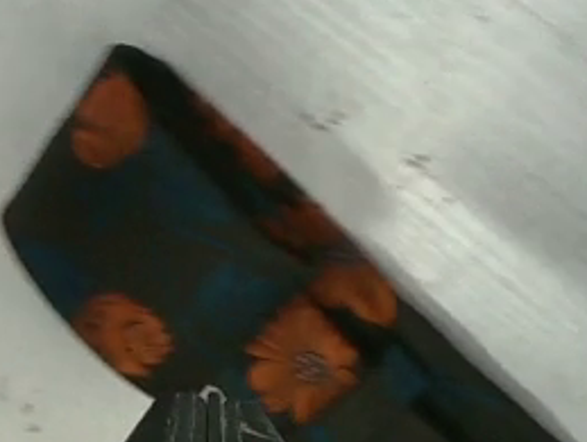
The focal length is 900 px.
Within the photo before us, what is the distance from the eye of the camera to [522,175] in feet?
0.707

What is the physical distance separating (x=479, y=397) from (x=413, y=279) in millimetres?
33

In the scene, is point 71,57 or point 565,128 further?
point 71,57

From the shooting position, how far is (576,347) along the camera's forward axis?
0.221m

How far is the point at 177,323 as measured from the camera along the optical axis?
207 mm

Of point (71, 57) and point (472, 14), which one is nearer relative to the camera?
point (472, 14)

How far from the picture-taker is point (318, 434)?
0.235 meters

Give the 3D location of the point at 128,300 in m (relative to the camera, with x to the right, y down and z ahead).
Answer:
(-0.039, 0.019, 0.209)

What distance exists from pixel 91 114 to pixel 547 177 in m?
0.109

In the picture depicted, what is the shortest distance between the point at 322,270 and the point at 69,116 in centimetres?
7.4

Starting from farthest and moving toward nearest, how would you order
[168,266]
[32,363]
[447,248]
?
[32,363] > [447,248] > [168,266]

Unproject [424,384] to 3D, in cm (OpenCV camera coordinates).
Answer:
(3.2, 4.1, 22.5)

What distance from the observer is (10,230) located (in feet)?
0.732

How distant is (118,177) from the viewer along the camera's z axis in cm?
20.9

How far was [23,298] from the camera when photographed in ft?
0.930

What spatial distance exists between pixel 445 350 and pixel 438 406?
0.014 m

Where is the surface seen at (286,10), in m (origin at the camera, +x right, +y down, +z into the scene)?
(-0.002, -0.053, 0.227)

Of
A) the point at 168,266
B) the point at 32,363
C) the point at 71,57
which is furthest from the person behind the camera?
the point at 32,363

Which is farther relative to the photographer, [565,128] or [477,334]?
[477,334]

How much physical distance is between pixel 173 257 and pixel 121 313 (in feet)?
0.065

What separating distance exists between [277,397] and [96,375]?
7.4cm

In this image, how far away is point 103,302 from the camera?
21.1cm

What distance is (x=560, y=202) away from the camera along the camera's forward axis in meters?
0.214
